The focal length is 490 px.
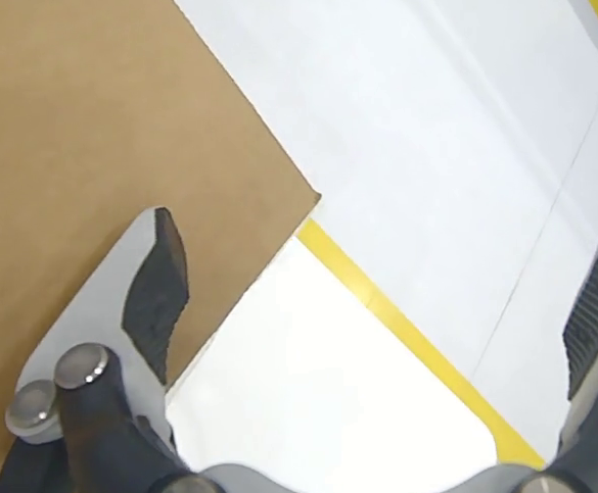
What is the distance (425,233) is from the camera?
1.177 m

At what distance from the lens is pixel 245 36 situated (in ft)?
3.239

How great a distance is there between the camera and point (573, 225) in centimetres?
146.5

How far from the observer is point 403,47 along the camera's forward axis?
1.180 m

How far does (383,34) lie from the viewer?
1.154 meters

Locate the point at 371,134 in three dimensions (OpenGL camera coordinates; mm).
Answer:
(149, 235, -1120)

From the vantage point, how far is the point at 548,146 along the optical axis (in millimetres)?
1434

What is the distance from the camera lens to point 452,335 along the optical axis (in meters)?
1.199

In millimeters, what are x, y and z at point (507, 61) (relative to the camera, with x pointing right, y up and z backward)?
(608, 528, -1368)

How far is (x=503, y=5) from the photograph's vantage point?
1.383 meters

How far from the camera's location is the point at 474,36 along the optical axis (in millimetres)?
1313
